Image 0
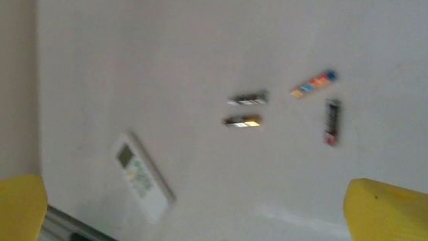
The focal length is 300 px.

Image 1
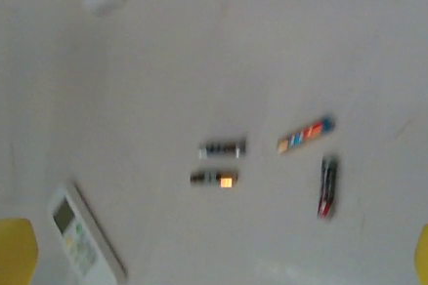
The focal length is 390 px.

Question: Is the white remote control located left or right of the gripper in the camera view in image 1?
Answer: left

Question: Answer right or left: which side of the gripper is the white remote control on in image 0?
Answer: left

